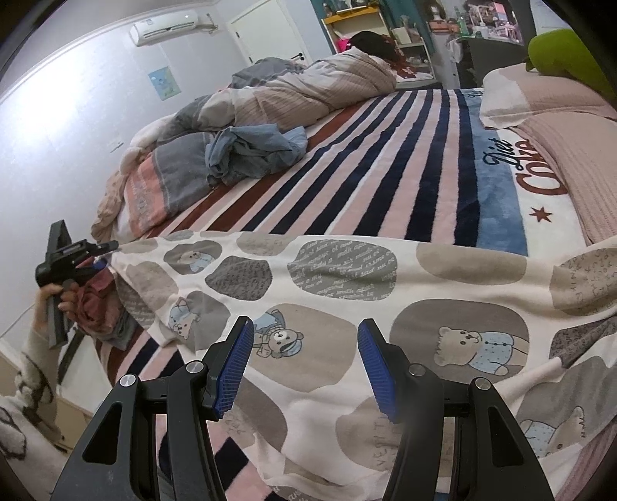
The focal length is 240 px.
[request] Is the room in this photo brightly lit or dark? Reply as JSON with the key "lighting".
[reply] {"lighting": "bright"}
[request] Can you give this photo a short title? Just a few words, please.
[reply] Teddy bear blanket on a striped bed
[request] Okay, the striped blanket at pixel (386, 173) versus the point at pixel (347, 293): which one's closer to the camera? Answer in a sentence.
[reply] Comparing the striped blanket at pixel (386, 173) with the point at pixel (347, 293), the nearer to the camera is the point at pixel (347, 293).
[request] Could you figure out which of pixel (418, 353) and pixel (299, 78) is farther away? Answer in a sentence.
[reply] Of pixel (418, 353) and pixel (299, 78), the one farther from the camera is pixel (299, 78).
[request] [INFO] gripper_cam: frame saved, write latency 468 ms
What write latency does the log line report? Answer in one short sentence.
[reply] The log line reports a write latency of 468 ms.
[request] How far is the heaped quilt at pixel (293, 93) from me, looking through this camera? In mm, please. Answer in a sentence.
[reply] The range from the camera to the heaped quilt at pixel (293, 93) is 666 millimetres.
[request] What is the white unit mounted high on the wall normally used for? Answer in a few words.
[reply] Cooling the room
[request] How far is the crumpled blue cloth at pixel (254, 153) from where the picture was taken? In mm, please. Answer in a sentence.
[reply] The crumpled blue cloth at pixel (254, 153) has a depth from the camera of 525 millimetres.
